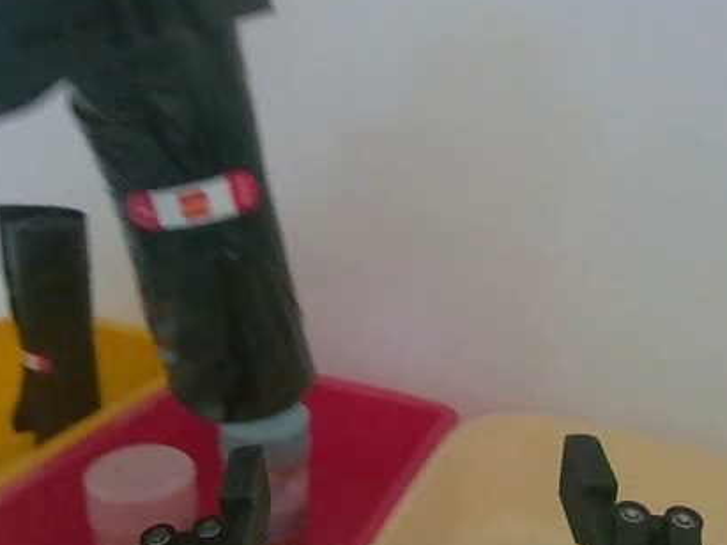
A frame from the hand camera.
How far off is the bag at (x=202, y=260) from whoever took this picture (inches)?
8 inches
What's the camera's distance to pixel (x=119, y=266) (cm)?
55 centimeters
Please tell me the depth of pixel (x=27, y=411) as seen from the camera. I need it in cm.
45 centimeters
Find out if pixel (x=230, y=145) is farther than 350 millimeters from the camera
No
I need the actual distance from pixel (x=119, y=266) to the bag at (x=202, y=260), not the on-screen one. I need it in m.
0.38 meters
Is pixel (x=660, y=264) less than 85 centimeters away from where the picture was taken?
Yes
